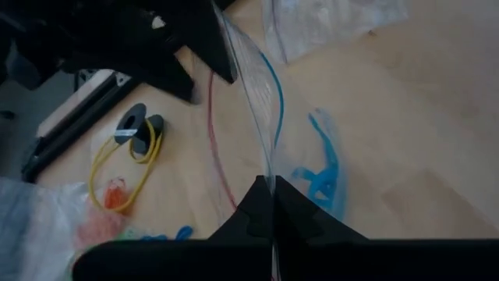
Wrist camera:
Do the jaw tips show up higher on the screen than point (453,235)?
Yes.
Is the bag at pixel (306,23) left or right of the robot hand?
Right, as far as I can tell.
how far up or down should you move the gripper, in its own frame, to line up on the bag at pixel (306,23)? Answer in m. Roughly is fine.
Move the gripper 0.09 m up.
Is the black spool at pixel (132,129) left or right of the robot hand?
Left, as far as I can tell.
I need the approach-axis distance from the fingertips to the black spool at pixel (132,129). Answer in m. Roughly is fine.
0.24 m forward.
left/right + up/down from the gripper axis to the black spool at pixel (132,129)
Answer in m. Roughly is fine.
Shift 0.18 m left and 0.05 m down.
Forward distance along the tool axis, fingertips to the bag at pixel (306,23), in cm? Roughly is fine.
27 cm along the approach axis.
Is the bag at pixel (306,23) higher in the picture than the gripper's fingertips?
Yes.
